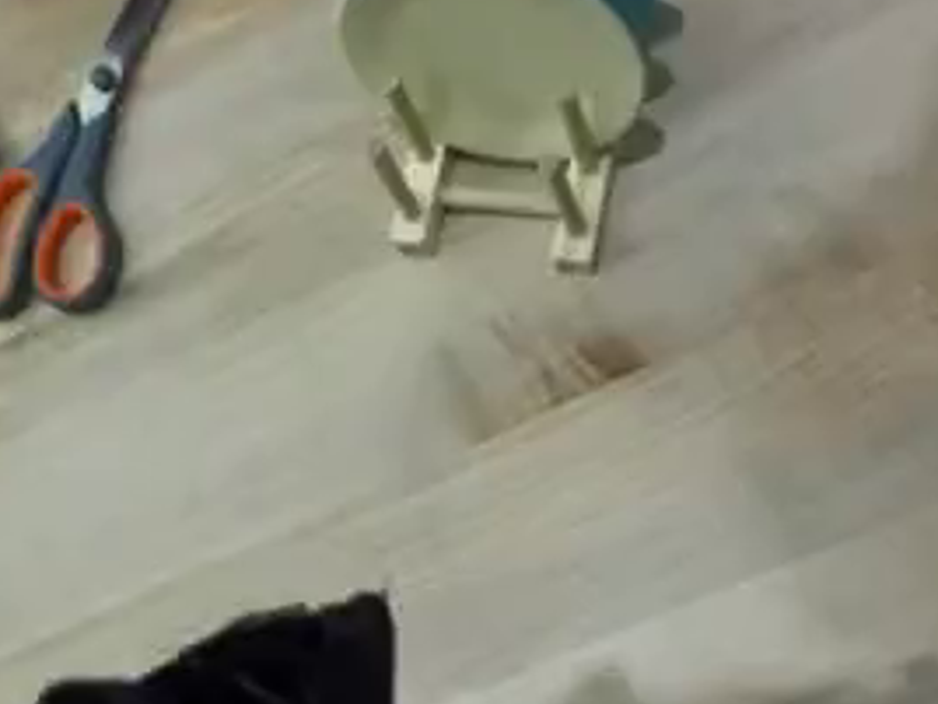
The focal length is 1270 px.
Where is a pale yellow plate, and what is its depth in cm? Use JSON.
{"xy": [467, 26], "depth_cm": 44.3}
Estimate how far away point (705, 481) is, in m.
0.48
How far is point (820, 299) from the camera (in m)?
0.48
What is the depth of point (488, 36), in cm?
44.6
